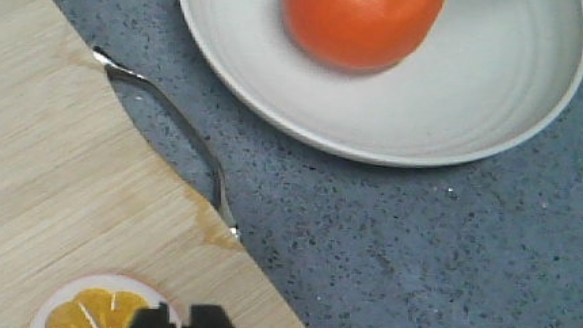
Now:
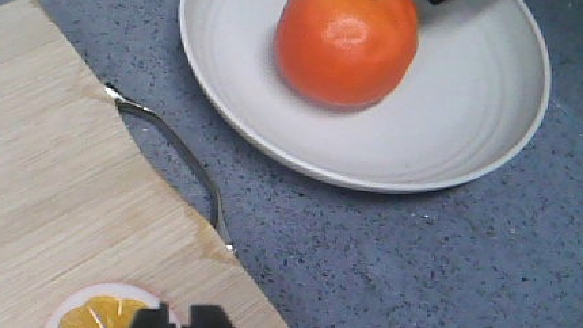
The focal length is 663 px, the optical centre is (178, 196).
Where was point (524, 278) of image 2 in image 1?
[556, 257]
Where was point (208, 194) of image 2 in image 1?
[209, 170]
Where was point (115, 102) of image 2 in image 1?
[106, 69]
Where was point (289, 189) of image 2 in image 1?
[298, 162]
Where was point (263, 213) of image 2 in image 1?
[270, 190]
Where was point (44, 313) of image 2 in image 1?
[29, 310]
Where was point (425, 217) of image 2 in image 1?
[448, 191]
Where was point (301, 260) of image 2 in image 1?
[312, 242]
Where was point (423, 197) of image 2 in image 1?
[446, 168]
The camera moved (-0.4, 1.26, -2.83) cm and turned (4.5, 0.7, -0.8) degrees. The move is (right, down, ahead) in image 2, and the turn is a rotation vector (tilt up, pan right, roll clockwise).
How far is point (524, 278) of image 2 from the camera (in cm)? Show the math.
Match in image 1: (556, 257)
Lens distortion: small
Without the rotation = (556, 257) rotated by (-4.5, -0.7, 0.8) degrees = (548, 315)
Shift in y = 315 - 278 = 37 px
Pixels from centre = 315 - 196 = 119 px
Depth = (focal length · move down - pixels from centre · move ahead) / shift = (663 · 1.26 - 119 · (-2.83)) / 37 = (835.38 - (-336.77)) / 37 = 1172.15 / 37 = 31.7 cm
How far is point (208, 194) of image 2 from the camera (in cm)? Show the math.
Match in image 1: (209, 170)
Lens distortion: small
Without the rotation = (209, 170) rotated by (-4.5, -0.7, 0.8) degrees = (201, 222)
Shift in y = 222 - 194 = 28 px
Pixels from centre = 222 - 196 = 26 px
Depth = (focal length · move down - pixels from centre · move ahead) / shift = (663 · 1.26 - 26 · (-2.83)) / 28 = (835.38 - (-73.58)) / 28 = 908.96 / 28 = 32.5 cm
